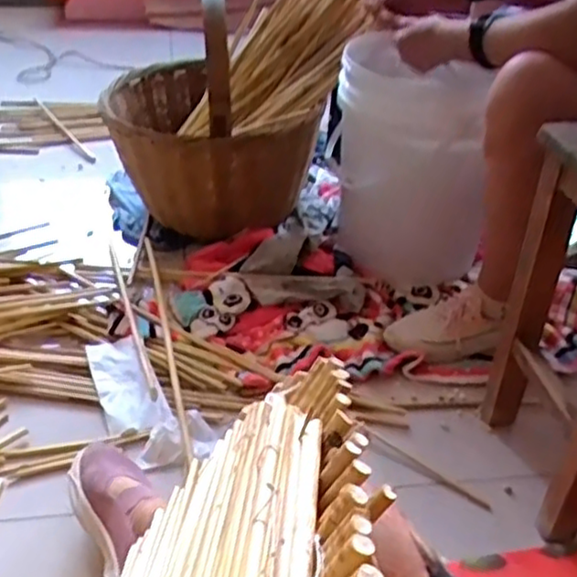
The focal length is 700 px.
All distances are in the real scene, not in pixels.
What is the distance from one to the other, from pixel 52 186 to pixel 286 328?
2.278 feet

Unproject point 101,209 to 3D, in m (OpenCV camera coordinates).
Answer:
(-0.383, -0.161, 1.429)

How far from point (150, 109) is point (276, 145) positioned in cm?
38.2

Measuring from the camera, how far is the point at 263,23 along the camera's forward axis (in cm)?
127.6

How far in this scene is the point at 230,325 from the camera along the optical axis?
1125mm

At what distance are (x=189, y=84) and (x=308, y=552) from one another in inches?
52.22

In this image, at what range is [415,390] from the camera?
1.08m

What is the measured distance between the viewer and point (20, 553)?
0.80 metres

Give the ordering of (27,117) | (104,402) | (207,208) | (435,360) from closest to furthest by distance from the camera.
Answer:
1. (104,402)
2. (435,360)
3. (207,208)
4. (27,117)

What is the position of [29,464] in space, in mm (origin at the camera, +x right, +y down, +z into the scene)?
(-334, 228, 896)

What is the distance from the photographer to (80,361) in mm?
1041

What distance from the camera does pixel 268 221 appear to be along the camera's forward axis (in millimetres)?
1338

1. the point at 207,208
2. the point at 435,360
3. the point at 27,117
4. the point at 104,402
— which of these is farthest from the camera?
the point at 27,117

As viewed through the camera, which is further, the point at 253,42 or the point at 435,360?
the point at 253,42

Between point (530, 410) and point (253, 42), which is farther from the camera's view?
point (253, 42)

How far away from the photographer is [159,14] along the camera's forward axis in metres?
2.17

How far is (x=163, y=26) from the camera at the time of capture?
2.17m

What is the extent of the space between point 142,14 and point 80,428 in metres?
1.66

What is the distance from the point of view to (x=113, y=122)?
1.23 m

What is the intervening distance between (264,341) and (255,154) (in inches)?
12.61

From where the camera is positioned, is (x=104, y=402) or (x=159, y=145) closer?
(x=104, y=402)

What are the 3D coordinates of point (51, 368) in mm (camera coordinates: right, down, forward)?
(-349, 117, 1027)

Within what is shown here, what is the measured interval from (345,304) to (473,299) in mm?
206
